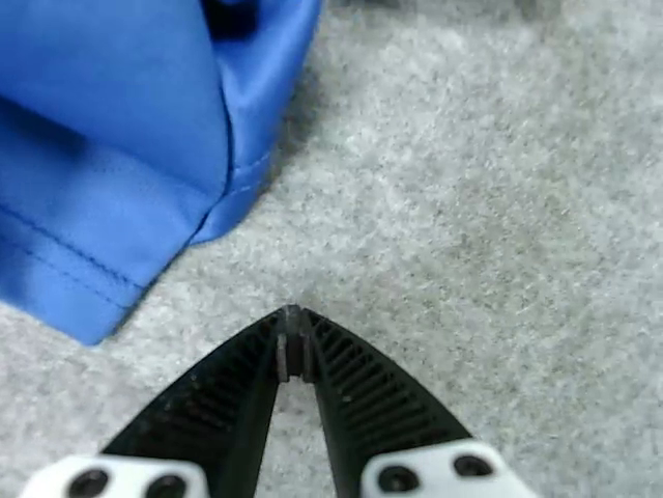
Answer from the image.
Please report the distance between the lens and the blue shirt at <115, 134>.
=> ~0.085 metres
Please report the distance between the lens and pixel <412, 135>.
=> ~0.119 metres
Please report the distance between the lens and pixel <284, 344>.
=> ~0.112 metres
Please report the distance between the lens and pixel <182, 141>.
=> ~0.087 metres
